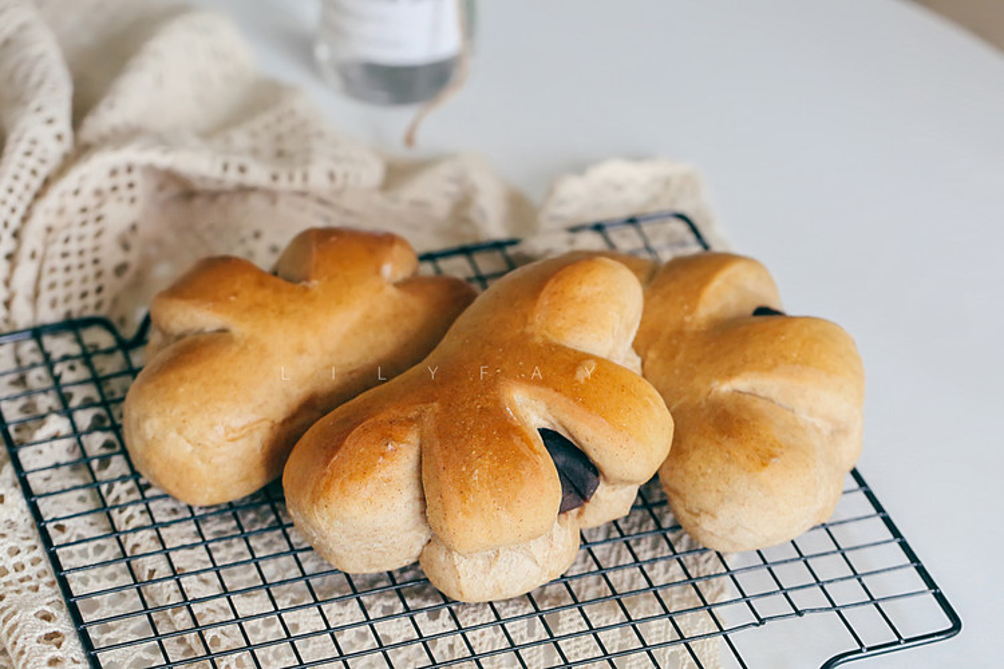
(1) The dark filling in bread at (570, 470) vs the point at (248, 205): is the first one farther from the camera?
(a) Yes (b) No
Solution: (b)
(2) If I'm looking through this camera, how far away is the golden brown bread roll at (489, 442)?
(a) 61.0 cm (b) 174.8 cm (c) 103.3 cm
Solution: (a)
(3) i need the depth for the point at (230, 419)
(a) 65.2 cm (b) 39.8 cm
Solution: (a)
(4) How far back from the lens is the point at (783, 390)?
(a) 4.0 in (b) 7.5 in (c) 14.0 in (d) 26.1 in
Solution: (d)
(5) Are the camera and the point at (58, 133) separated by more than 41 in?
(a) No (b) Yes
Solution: (a)
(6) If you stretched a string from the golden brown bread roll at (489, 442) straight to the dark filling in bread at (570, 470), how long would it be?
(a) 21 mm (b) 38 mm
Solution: (b)
